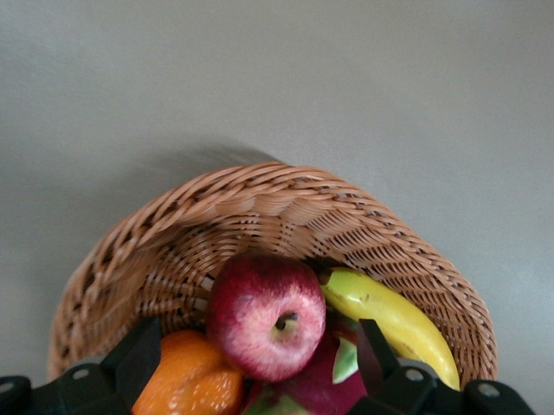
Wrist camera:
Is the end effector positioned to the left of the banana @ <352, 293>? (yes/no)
Yes.
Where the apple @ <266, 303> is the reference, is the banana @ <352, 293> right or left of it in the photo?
Right.
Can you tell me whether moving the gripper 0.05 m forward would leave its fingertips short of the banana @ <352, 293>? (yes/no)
Yes.
